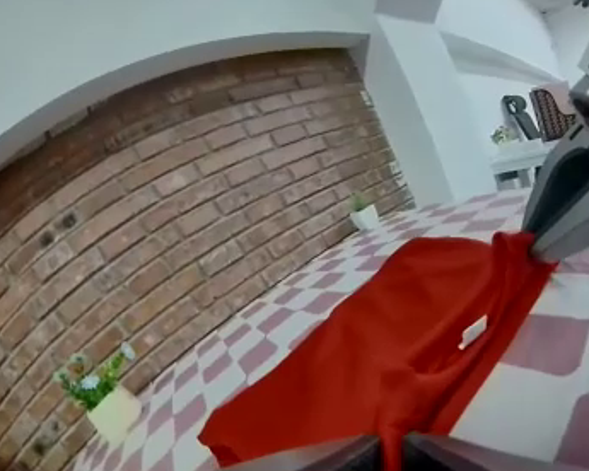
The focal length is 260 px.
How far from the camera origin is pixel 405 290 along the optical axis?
0.24 metres

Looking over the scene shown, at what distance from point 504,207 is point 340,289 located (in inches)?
14.86

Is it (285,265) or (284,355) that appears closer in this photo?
(284,355)

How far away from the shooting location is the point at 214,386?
378mm

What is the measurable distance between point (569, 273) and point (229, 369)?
1.611 feet

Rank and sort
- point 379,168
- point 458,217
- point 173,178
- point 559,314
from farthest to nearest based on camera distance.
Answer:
point 379,168 > point 173,178 > point 458,217 > point 559,314

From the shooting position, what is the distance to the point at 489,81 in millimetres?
1609

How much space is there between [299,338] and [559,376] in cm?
32.6

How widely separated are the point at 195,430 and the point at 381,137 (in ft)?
3.61

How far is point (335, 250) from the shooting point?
2.633 feet

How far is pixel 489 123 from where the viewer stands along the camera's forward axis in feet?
4.95

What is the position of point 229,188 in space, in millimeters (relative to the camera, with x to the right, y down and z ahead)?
(-182, -132, 780)

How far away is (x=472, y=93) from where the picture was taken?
1.46 meters

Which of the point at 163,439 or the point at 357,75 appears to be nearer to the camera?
the point at 163,439

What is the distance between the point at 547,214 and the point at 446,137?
0.93 meters

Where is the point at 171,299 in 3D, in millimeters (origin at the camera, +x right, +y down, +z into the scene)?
(-322, 147, 674)

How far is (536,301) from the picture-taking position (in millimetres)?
158

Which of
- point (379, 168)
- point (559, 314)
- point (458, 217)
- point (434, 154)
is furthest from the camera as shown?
point (379, 168)

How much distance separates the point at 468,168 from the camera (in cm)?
95.1

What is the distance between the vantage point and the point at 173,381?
20.41 inches

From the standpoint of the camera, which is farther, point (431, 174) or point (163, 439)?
point (431, 174)

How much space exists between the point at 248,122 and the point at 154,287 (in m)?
0.53

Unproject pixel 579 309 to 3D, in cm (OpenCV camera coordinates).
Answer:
(22.4, 4.5, 11.9)
